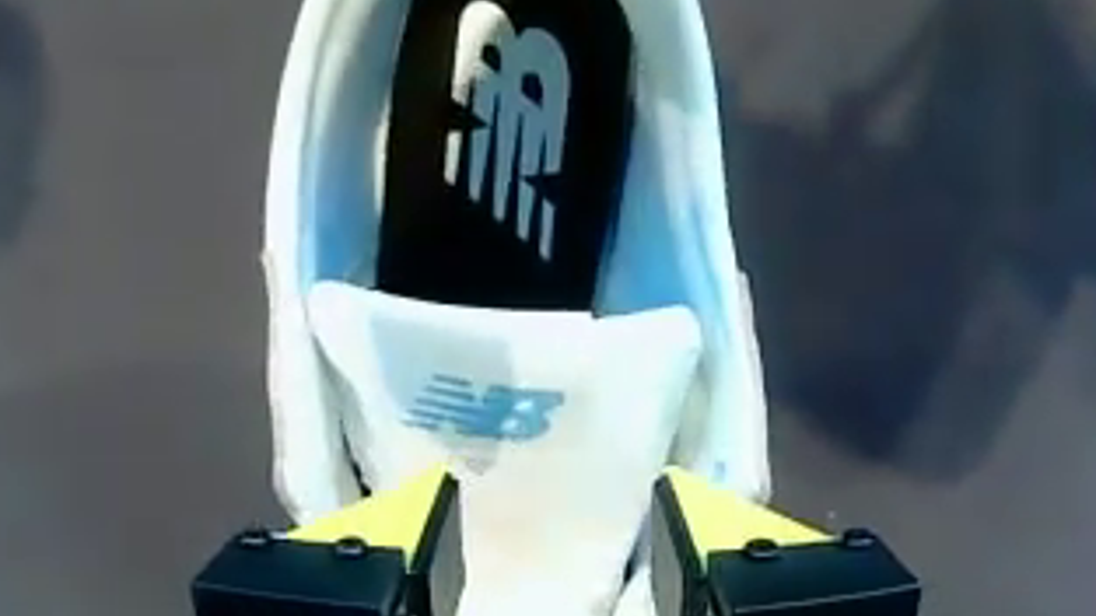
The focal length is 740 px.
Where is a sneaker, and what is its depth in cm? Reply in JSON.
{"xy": [498, 253], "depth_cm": 17.8}
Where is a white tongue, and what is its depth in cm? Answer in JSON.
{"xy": [555, 407], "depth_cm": 11.7}
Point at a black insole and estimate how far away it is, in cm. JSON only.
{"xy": [516, 68], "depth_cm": 17.0}
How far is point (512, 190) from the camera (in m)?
0.18
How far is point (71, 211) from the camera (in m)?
0.21
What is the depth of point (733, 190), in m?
0.22
